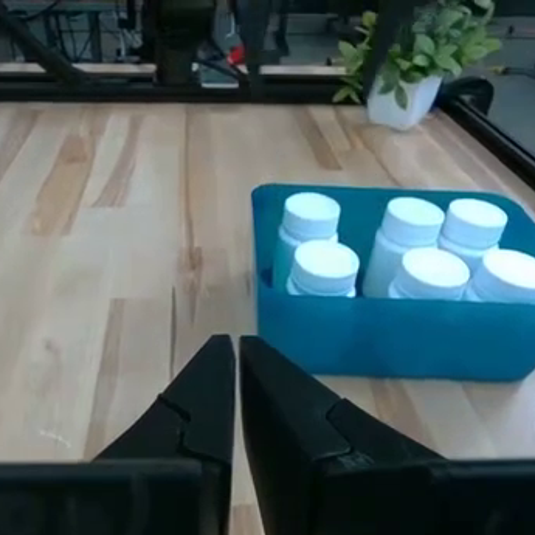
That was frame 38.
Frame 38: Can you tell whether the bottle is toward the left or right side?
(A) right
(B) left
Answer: A
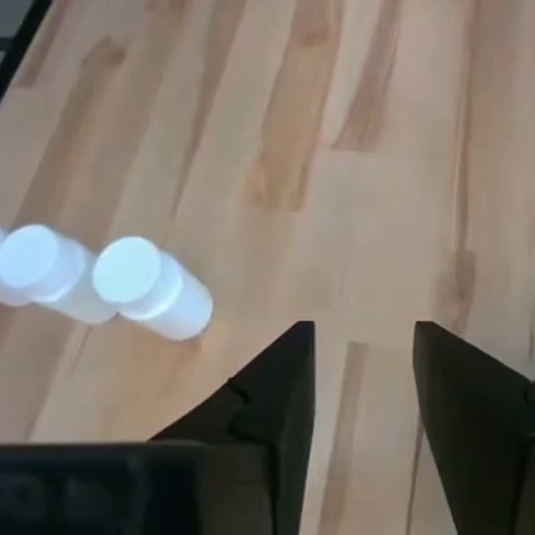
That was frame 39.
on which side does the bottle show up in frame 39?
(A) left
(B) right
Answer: A
